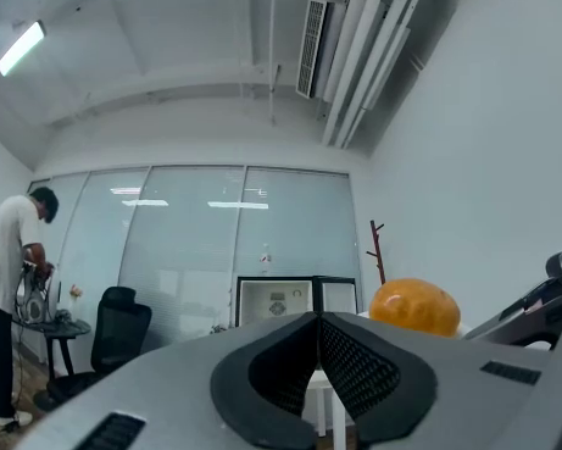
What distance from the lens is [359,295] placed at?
1.364 m

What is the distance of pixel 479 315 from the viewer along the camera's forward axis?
1.709ft

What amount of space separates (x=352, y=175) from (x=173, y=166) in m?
1.879

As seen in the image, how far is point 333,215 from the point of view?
5.317 feet

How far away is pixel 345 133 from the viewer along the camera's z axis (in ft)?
5.559

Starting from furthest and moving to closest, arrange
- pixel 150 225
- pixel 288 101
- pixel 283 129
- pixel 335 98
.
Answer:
pixel 288 101 → pixel 283 129 → pixel 150 225 → pixel 335 98

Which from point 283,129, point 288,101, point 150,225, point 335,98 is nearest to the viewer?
point 335,98

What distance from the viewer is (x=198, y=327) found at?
1.309 metres

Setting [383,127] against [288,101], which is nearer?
[383,127]

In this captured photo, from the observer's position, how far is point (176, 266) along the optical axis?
1471 mm

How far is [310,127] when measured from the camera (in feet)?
6.558

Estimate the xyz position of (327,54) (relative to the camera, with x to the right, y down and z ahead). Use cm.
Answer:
(31.4, -140.7, 114.7)

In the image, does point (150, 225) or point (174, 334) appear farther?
point (150, 225)

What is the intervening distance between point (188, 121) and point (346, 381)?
2681 mm

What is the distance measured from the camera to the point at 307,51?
1157mm

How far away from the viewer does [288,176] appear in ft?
5.818

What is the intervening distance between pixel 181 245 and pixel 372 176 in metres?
1.964

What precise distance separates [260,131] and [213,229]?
1.206 metres

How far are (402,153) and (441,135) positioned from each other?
17.13 inches

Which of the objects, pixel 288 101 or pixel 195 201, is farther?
pixel 288 101

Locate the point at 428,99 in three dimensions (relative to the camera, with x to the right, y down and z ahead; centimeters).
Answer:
(97.8, -89.0, 86.2)

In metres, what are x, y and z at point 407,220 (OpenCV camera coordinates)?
(0.957, -0.036, 1.190)

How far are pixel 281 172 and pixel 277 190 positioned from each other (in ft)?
0.712
